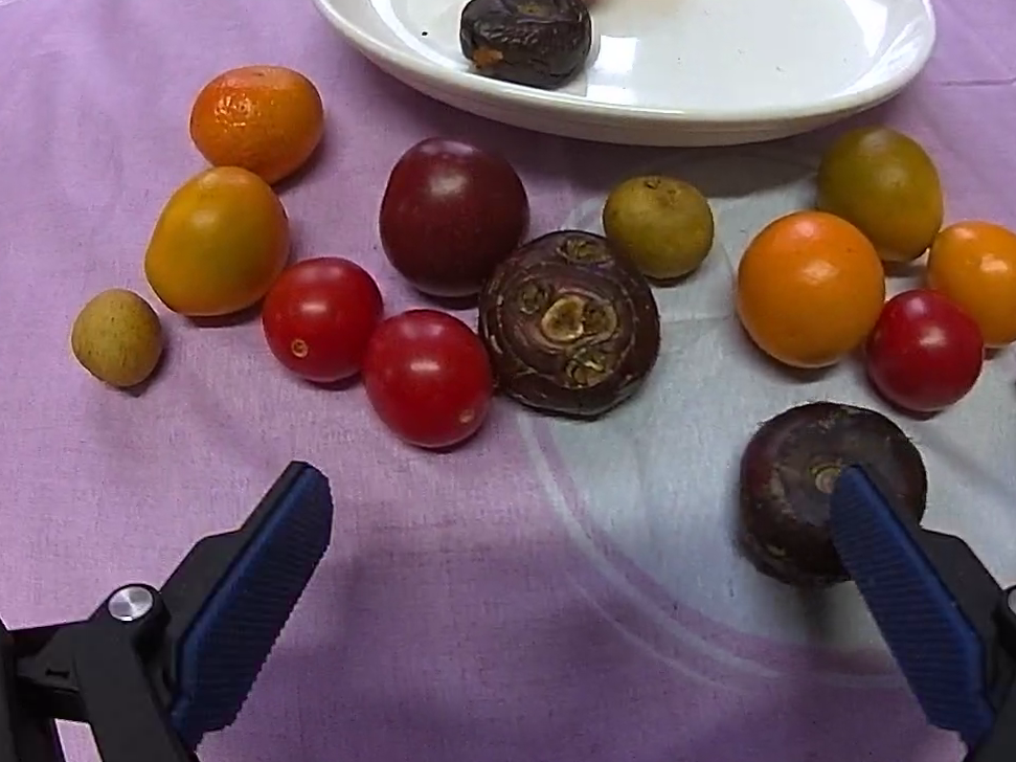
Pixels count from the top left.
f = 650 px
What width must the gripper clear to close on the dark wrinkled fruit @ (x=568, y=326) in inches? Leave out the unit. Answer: 1.5
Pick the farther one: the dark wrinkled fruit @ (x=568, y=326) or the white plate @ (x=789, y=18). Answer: white plate
